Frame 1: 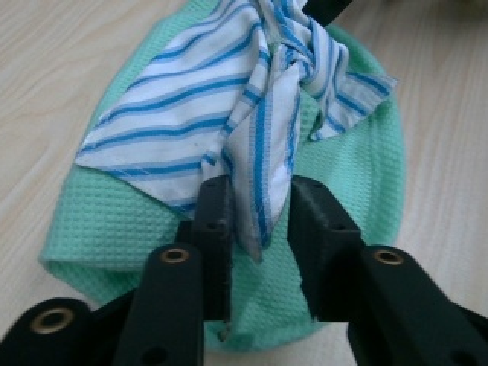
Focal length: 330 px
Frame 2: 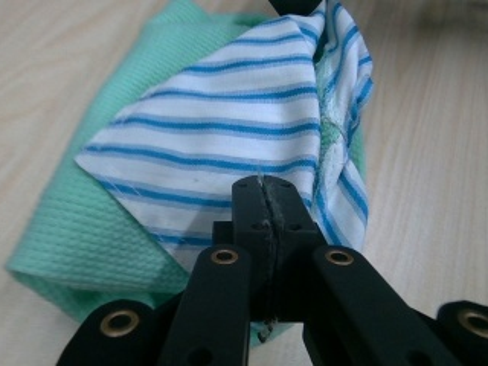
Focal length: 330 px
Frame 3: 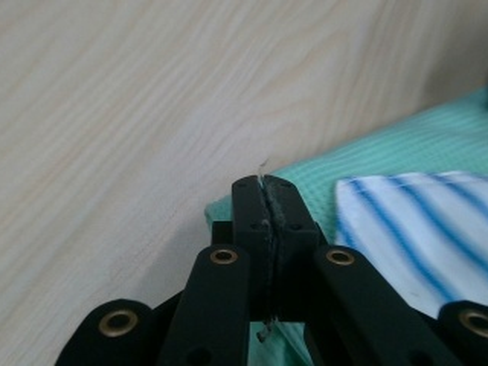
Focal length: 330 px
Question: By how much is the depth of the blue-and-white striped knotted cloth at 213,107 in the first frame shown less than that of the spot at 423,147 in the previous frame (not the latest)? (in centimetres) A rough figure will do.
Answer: 6 cm.

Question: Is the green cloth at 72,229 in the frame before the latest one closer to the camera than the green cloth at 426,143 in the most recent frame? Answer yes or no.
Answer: Yes.

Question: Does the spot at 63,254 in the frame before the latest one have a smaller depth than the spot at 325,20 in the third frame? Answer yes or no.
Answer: Yes.

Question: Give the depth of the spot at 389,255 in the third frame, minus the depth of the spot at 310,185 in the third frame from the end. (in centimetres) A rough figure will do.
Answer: 2 cm.

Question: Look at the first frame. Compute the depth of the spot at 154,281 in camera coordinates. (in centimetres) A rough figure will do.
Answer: 6 cm.

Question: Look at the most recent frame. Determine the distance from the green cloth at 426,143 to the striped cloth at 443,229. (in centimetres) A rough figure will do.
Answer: 4 cm.

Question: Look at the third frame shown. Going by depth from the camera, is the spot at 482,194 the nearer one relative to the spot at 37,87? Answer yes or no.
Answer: Yes.

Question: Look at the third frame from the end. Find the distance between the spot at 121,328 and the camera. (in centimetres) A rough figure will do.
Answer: 6 cm.

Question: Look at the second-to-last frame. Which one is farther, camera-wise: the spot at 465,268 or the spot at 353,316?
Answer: The spot at 465,268.

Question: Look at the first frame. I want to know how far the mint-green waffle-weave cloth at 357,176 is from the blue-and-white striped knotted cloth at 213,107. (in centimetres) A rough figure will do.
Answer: 8 cm.

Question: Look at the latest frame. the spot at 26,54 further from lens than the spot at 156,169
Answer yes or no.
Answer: Yes.

